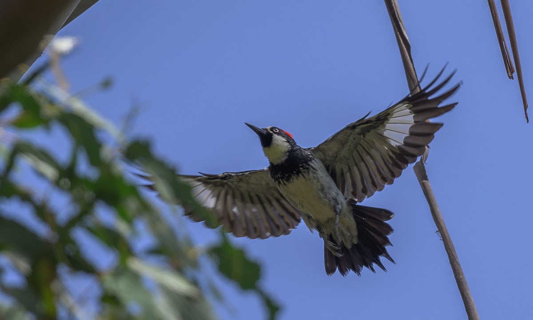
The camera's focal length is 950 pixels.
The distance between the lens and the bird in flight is 106 centimetres.
